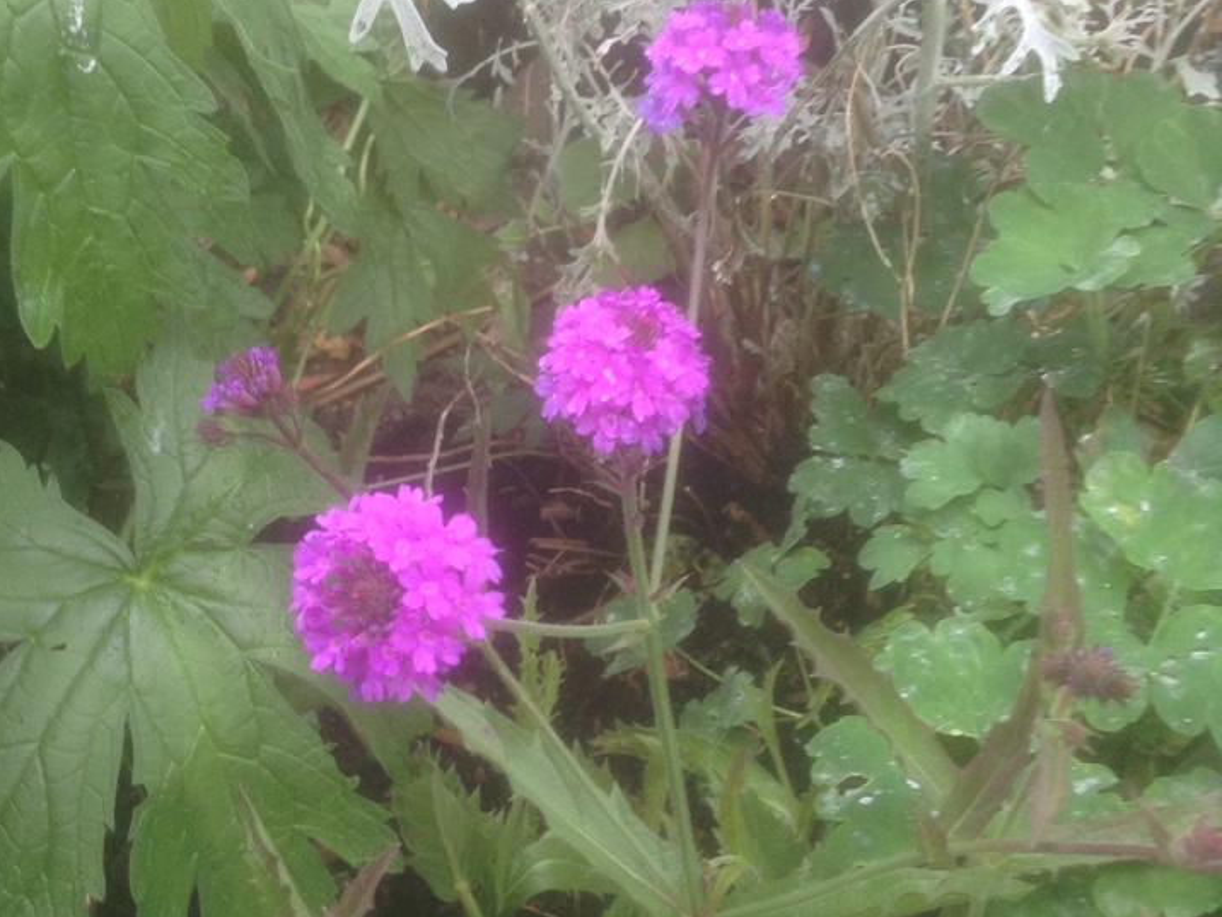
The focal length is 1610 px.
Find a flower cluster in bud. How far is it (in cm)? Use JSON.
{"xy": [248, 385], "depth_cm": 34.1}
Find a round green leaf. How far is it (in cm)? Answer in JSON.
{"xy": [954, 673], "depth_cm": 36.6}
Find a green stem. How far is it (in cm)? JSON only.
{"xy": [661, 700], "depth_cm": 35.2}
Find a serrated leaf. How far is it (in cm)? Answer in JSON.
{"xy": [576, 806], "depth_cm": 35.7}
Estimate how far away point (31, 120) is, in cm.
35.0
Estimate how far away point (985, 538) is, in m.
0.397
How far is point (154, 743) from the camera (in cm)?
37.5
